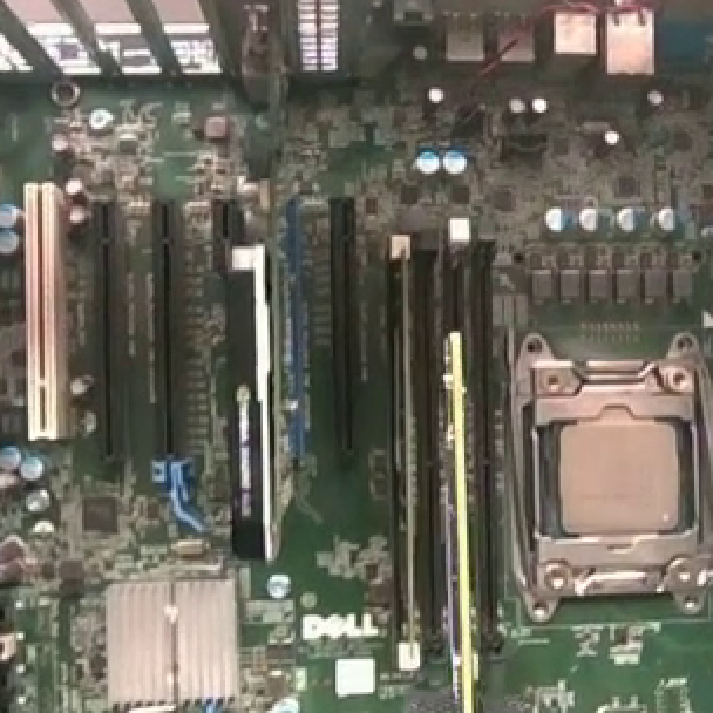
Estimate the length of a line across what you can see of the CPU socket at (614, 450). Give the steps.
Real size ≈ 8.3 cm
Edge pixels: (610, 363), (621, 595)
Size in the image = √((621 - 610)² + (595 - 363)²) = 232 px
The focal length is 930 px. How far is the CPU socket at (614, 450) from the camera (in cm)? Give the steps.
Depth = focal length × real size / size in the image = 930 × 8.3 / 232 = 33.3 cm
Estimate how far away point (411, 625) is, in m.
0.325
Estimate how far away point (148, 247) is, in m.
0.325
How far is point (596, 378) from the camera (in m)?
0.333
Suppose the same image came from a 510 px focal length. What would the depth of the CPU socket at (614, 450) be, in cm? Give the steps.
Depth = focal length × real size / size in the image = 510 × 8.3 / 232 = 18.2 cm
